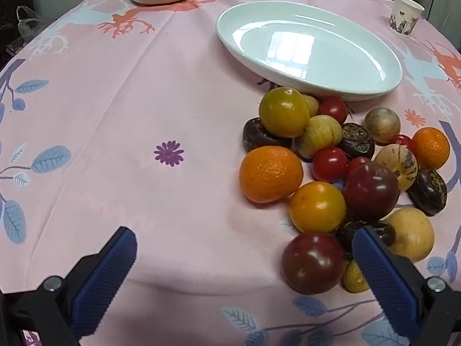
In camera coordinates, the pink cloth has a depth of 9 inches.
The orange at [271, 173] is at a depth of 7 inches.
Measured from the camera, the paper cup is 16 inches away.
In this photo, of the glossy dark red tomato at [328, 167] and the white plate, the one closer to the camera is the glossy dark red tomato.
